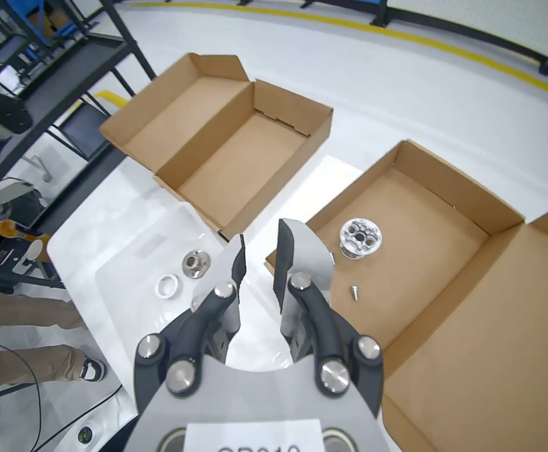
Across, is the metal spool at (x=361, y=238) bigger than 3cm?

Yes

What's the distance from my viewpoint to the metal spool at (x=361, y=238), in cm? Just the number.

30.9

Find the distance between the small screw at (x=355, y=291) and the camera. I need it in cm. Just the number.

32.0

